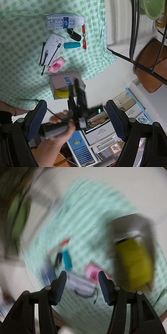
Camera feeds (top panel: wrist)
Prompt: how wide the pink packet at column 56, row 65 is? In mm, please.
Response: ~42 mm

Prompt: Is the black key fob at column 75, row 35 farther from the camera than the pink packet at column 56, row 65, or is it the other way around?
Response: the pink packet

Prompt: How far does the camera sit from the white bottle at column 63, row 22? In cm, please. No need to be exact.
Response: ~26 cm

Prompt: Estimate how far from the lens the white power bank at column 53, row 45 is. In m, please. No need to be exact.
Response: ~0.33 m

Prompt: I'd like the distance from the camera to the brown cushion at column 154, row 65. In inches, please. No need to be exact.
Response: ~11 in

